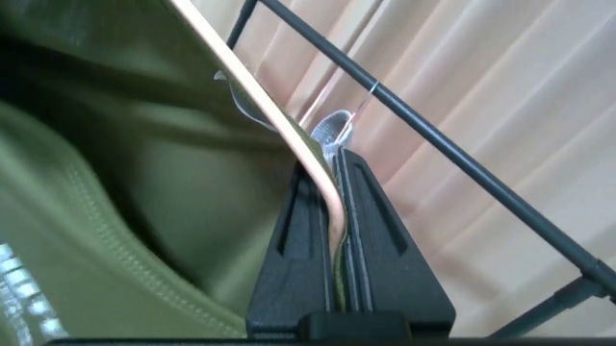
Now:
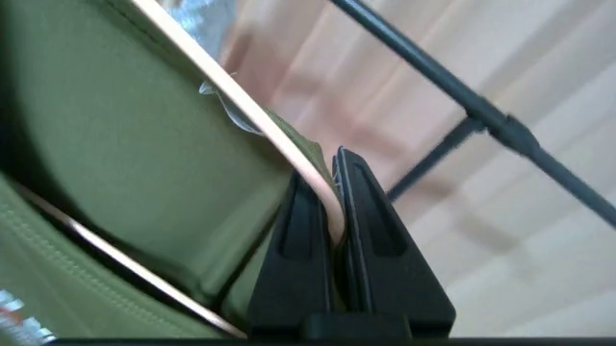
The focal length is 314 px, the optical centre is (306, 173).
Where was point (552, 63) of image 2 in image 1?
out of view
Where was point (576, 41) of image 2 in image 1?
out of view
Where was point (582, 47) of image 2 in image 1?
out of view
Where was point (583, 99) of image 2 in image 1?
out of view
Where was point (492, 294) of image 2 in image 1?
out of view
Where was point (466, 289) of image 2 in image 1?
out of view
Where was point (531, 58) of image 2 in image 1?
out of view
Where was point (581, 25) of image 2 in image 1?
out of view
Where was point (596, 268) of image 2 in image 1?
out of view
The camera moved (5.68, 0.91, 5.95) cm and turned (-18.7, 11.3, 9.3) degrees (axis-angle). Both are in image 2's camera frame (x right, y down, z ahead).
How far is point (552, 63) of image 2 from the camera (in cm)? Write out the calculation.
Match in image 1: out of view, so can't triangulate
Depth ≈ 44.7 cm
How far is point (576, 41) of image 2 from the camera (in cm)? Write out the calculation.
Match in image 1: out of view, so can't triangulate
Depth ≈ 42.4 cm
